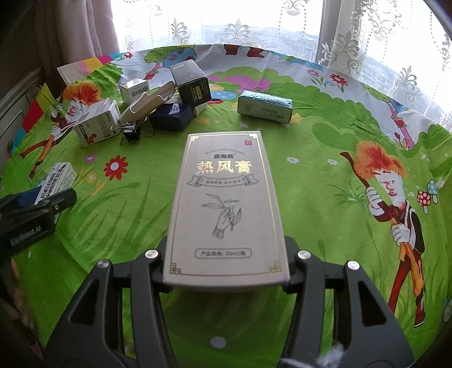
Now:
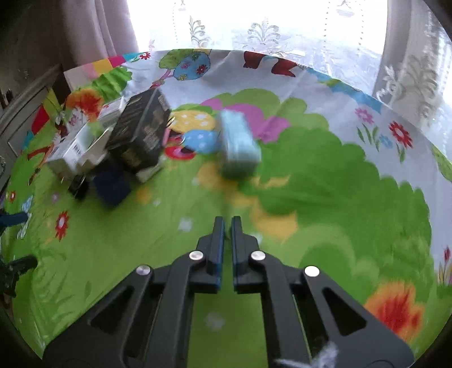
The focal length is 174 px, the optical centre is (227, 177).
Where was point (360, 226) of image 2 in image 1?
[331, 116]
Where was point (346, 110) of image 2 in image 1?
[301, 71]
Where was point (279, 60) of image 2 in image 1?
[250, 48]
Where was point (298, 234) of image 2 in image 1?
[303, 120]
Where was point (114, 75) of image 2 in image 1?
[106, 70]
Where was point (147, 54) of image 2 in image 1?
[129, 53]
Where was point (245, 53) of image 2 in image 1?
[224, 45]
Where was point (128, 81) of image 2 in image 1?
[121, 75]
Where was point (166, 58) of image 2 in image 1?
[151, 55]
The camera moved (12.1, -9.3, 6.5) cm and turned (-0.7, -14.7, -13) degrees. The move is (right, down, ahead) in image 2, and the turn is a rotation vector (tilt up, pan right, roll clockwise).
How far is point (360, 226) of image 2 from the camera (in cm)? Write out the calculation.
Match in image 1: (331, 116)
Lens distortion: too large to triangulate
Depth ≈ 10.9 cm
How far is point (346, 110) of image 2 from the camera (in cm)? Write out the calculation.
Match in image 1: (301, 71)
Lens distortion: too large to triangulate
Depth ≈ 17.2 cm
